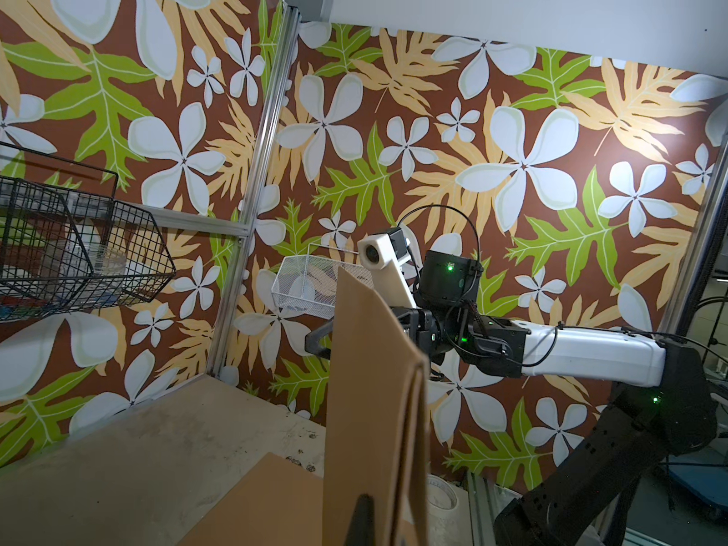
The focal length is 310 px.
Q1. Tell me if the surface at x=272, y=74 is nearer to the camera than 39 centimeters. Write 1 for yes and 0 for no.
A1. 0

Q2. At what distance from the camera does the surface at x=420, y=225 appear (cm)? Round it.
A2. 73

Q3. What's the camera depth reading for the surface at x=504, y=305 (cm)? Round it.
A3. 69

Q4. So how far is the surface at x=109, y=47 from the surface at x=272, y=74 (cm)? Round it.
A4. 41

